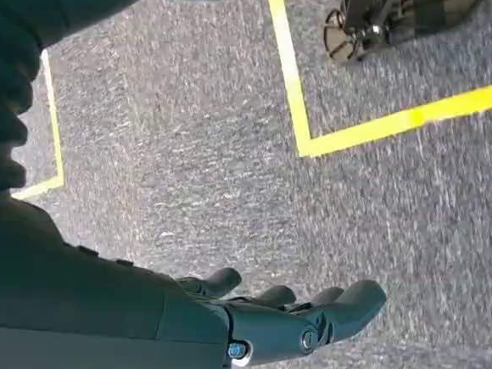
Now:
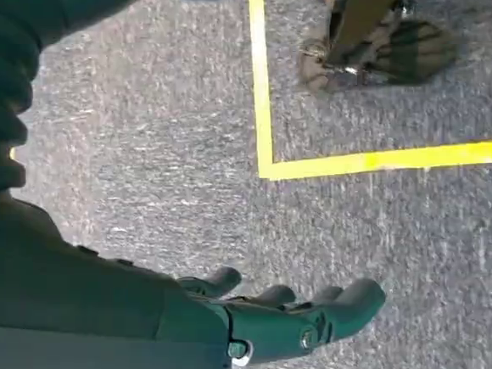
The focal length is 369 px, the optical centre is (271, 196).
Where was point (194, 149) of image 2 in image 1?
[230, 141]
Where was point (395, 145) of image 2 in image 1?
[441, 94]
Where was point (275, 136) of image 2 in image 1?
[310, 110]
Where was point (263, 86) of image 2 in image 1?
[290, 62]
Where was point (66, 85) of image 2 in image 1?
[103, 103]
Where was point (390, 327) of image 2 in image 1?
[464, 294]
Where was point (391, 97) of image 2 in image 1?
[429, 44]
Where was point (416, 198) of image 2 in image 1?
[473, 146]
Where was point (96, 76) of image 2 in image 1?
[128, 89]
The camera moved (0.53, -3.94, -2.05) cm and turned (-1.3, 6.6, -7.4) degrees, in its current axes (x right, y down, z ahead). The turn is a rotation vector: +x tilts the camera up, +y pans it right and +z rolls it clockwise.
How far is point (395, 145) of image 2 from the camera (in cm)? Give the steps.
In image 1: (441, 94)
Lens distortion: small
Corrected for the turn = (441, 94) rotated by (1.3, -6.6, 7.4) degrees = (404, 109)
Parallax in y = 109 − 145 = -36 px
Pixels from centre = 109 − 196 = -87 px
Depth = (focal length × move down − pixels from centre × move ahead) ÷ parallax = (369 × (-3.94) − (-87) × (-2.05)) ÷ (-36) = (-1453.86 − 178.35) ÷ (-36) = -1632.21 ÷ (-36) = 45.3 cm
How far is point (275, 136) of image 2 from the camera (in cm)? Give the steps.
In image 1: (310, 110)
Lens distortion: small
Corrected for the turn = (310, 110) rotated by (1.3, -6.6, 7.4) degrees = (279, 105)
Parallax in y = 105 − 136 = -31 px
Pixels from centre = 105 − 196 = -91 px
Depth = (focal length × move down − pixels from centre × move ahead) ÷ parallax = (369 × (-3.94) − (-91) × (-2.05)) ÷ (-31) = (-1453.86 − 186.55) ÷ (-31) = -1640.41 ÷ (-31) = 52.9 cm
